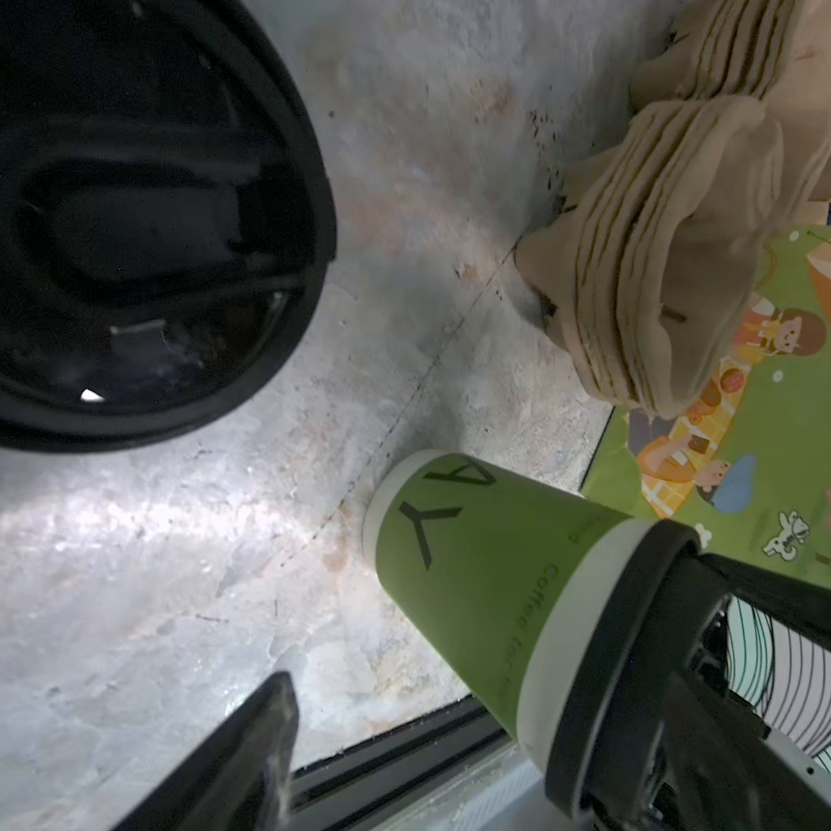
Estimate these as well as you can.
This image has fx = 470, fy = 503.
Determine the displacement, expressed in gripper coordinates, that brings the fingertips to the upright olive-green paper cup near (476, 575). left: 0.001 m, down: 0.021 m, forward: 0.054 m
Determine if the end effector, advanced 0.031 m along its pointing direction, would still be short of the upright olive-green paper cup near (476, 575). yes
